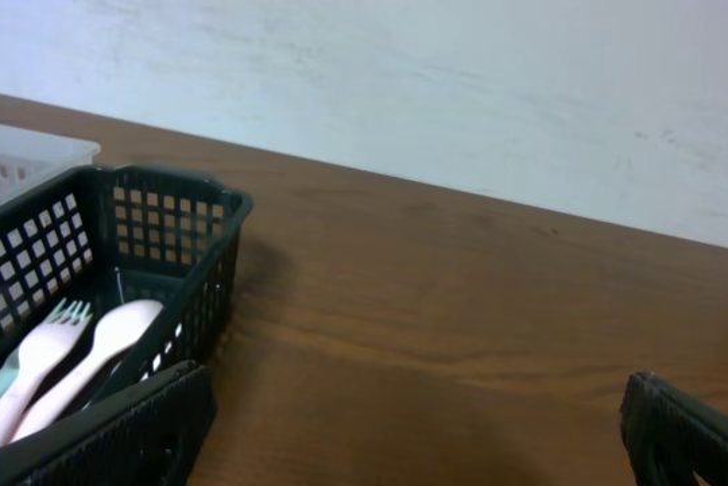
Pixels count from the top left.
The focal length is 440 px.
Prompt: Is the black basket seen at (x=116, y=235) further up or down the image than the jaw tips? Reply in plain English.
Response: In the image, the black basket seen at (x=116, y=235) appears further up.

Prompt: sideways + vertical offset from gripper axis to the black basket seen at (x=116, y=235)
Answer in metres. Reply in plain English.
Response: The alignment correction needed for the black basket seen at (x=116, y=235) in the gripper's own frame is 0.23 metres to the left and 0.06 metres down.

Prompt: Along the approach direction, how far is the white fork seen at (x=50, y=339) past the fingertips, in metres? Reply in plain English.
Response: Only counting the approach direction, the white fork seen at (x=50, y=339) is forward of the fingertip plane by 0.14 metres.

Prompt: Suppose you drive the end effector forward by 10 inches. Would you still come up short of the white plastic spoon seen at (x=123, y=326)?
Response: No.

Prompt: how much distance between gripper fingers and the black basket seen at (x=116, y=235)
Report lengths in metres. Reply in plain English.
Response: The black basket seen at (x=116, y=235) lies roughly 0.33 metres from the fingertips.

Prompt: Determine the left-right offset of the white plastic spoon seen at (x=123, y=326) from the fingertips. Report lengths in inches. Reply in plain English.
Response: The lateral offset of the white plastic spoon seen at (x=123, y=326) from the gripper fingertips is 8 inches to the left.

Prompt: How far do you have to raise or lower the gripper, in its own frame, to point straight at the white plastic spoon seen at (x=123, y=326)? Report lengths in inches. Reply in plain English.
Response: In the gripper frame, the vertical correction needed to align with the white plastic spoon seen at (x=123, y=326) is 4 inches down.

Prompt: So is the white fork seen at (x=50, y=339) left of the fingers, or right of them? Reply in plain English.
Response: Compared with the jaws, the white fork seen at (x=50, y=339) is off to the left.

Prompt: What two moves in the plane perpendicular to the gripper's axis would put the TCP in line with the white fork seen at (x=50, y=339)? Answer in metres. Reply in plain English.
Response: To center the white fork seen at (x=50, y=339) on the tool axis, the gripper moves 0.22 metres to the left and 0.09 metres down.

